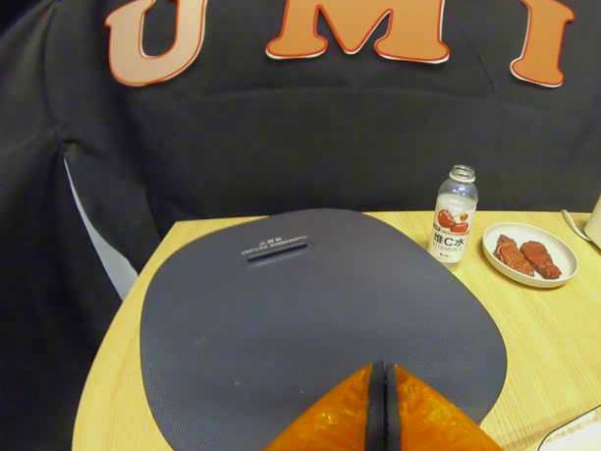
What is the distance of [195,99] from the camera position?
59.4 centimetres

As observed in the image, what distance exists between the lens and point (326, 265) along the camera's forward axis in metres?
0.198

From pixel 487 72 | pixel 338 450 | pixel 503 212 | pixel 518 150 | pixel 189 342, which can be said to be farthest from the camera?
pixel 503 212

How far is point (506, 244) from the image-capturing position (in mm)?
493

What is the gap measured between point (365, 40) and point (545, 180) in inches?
22.08

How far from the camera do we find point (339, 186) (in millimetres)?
669

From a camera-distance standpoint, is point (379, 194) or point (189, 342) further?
point (379, 194)

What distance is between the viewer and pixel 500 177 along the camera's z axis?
60.7cm

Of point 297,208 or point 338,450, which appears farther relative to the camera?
point 297,208

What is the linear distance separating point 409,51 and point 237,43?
1.068 feet

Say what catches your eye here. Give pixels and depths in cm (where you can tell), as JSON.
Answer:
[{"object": "small clear plastic bottle", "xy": [455, 216]}, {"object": "rice cooker", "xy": [299, 310], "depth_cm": 17.0}]

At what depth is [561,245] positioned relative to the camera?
1.499 ft

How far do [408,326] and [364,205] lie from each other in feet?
1.835

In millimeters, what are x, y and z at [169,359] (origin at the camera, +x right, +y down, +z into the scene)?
(-77, 79, 150)

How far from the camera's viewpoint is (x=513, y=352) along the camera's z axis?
11.90 inches

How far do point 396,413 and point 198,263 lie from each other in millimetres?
168

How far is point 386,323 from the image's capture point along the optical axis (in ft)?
0.505

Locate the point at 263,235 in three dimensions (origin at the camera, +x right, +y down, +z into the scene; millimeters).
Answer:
(-28, 8, 232)
